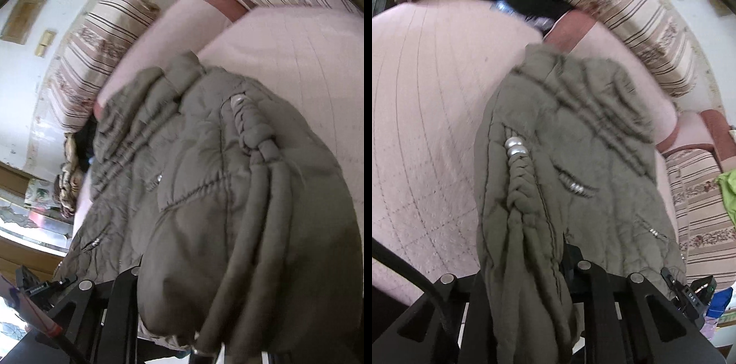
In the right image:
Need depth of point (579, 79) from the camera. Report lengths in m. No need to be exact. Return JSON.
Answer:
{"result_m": 0.29}
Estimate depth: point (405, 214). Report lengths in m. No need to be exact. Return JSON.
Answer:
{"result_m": 0.11}
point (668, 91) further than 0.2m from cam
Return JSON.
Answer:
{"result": true}
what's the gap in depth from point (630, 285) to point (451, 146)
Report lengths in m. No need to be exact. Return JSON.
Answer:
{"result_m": 0.10}
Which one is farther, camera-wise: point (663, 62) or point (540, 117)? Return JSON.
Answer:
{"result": "point (663, 62)"}
